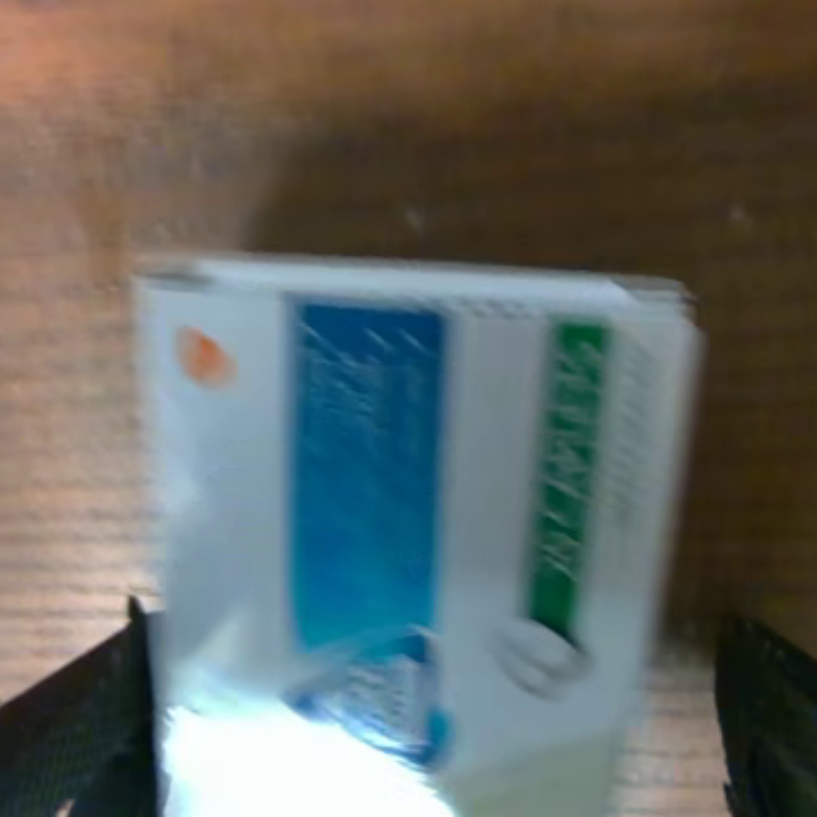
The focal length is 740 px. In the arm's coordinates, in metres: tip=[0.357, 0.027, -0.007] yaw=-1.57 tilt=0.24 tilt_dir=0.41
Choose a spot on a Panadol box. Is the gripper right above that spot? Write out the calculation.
Panadol box: pixel (418, 416)
Where the gripper would land: (447, 675)
Offset right in the image ≈ -0.001 m
Offset up in the image ≈ 0.039 m
Image right, in the arm's axes = (cos(yaw), sin(yaw)) = (cos(-1.57), sin(-1.57)) = (0.001, -1.000)
Image up, in the arm's axes = (-sin(yaw), cos(yaw)) = (1.000, 0.001)
Move = offset right * image right + offset up * image up = -0.001 * (0.001, -1.000) + 0.039 * (1.000, 0.001) = (0.039, 0.001) m
Goal = tip + move = (0.357, 0.027) + (0.039, 0.001) = (0.396, 0.028) m
Distance to move = sqrt(0.039^2 + 0.001^2) = 0.039 m
Lined up (within 0.02 m)? 0.039 >= 0.02, so no
